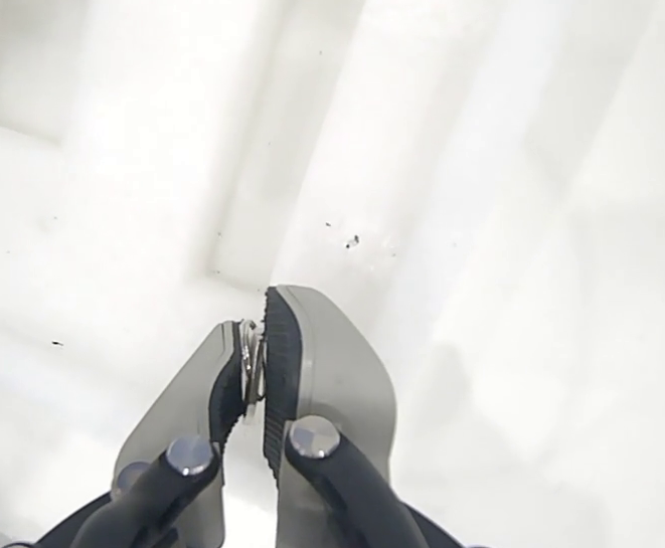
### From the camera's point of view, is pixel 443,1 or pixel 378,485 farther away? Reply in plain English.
Of pixel 378,485 and pixel 443,1, the one sitting further away is pixel 443,1.

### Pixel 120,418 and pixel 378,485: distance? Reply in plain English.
From pixel 120,418 to pixel 378,485 it is 9.7 cm.

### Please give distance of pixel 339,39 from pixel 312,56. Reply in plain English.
Pixel 339,39 and pixel 312,56 are 0.8 cm apart.

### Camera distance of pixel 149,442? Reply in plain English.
The camera is separated from pixel 149,442 by 8.3 cm.

